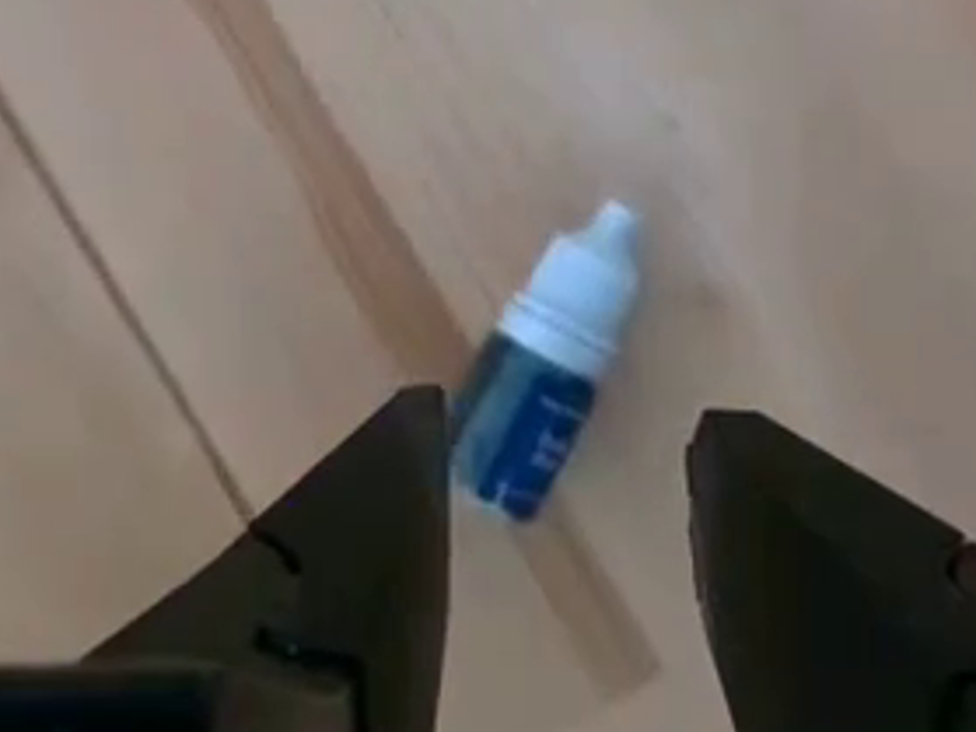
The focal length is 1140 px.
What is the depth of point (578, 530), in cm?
17.9
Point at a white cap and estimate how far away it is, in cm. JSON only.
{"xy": [564, 316], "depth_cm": 16.3}
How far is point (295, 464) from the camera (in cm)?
18.1
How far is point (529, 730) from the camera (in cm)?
18.0
